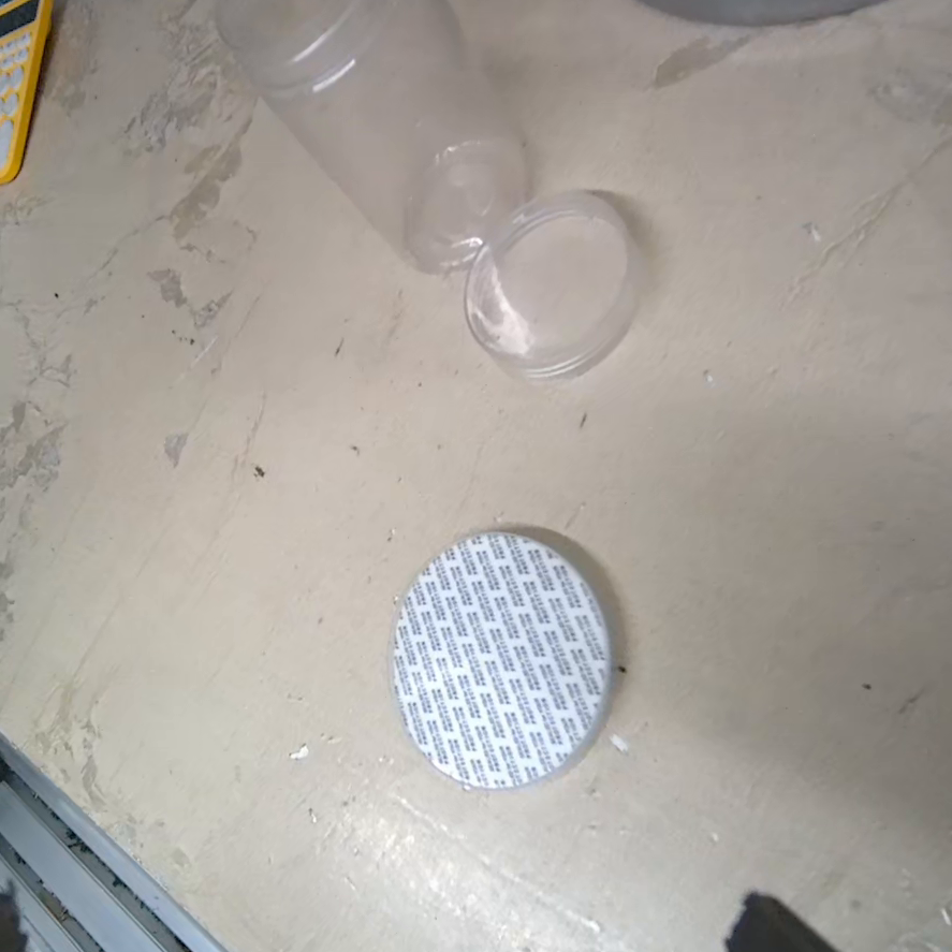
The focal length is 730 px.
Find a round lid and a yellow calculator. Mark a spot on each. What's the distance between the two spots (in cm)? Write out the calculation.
Round lid: at (501, 647), depth: about 25.8 cm
Yellow calculator: at (15, 30), depth: about 55.2 cm
Gap across the image: about 51.1 cm
Depth gap = 55.2 - 25.8 = 29.4 cm
Distance = sqrt(gap across the image^2 + depth gap^2) = sqrt(51.1^2 + 29.4^2) = 59.0 cm
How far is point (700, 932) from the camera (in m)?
0.21
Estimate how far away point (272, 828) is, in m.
0.30
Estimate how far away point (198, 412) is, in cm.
37.8
